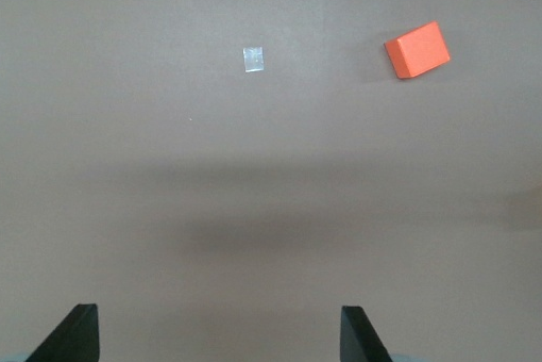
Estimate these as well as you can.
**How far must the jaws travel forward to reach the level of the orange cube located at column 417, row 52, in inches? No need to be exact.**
13 inches

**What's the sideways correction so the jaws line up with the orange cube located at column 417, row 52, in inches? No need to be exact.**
8 inches right

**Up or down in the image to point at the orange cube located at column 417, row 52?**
up

